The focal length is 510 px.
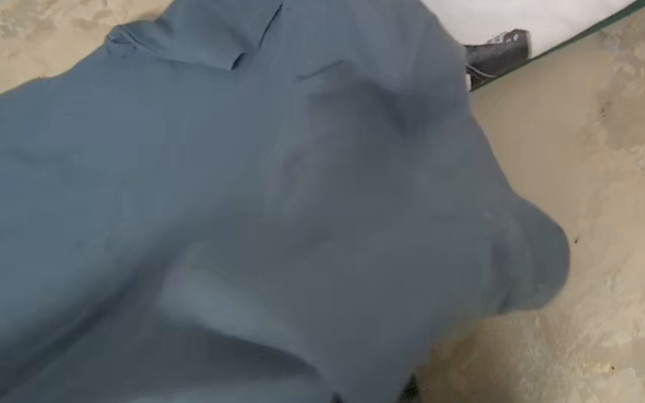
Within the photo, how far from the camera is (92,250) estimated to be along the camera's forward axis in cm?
39.8

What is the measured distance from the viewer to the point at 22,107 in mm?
452

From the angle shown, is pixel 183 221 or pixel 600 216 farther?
pixel 183 221

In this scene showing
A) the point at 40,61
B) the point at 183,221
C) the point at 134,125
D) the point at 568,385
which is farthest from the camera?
the point at 40,61

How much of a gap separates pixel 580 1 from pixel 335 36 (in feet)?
0.501

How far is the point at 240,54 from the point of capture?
0.391 meters

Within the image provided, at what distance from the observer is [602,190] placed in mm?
294

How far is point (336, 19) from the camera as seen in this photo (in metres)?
0.326

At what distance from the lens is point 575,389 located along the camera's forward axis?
280mm

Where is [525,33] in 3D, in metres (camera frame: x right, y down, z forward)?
(0.121, -0.094, 0.284)

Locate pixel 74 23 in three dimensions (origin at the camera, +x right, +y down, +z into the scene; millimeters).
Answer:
(-218, -151, 458)

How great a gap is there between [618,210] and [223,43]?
29.4cm

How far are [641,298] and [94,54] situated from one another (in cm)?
43.7

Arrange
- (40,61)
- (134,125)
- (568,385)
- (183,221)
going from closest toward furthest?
(568,385)
(183,221)
(134,125)
(40,61)

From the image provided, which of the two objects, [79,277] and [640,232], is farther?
[79,277]

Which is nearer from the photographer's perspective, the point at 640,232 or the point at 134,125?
the point at 640,232

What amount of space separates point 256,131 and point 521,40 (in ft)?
0.629

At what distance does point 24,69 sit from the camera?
464 millimetres

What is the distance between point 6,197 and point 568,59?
0.434 metres

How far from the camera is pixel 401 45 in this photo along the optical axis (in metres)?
0.289

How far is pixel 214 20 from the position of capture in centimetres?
39.0

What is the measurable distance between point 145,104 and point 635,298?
14.23 inches

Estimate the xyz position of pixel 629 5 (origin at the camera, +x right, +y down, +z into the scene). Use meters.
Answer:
(0.185, -0.110, 0.278)
